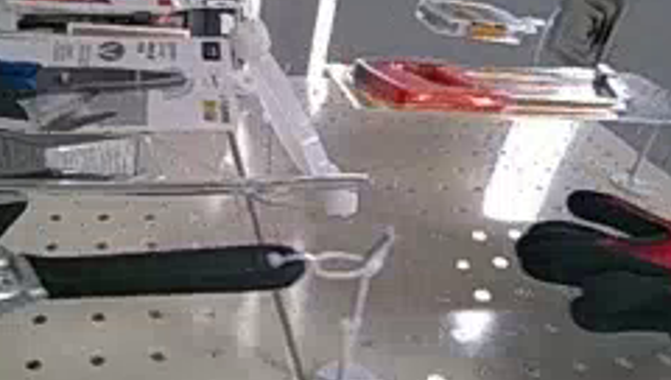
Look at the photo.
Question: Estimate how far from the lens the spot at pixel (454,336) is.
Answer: Approx. 354 mm.

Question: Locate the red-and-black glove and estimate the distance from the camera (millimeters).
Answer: (658,286), 274 mm

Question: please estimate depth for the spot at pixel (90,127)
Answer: Approx. 329 mm.

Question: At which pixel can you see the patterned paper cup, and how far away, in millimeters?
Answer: No patterned paper cup in view.

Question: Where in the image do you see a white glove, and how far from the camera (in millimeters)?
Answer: White glove not visible.

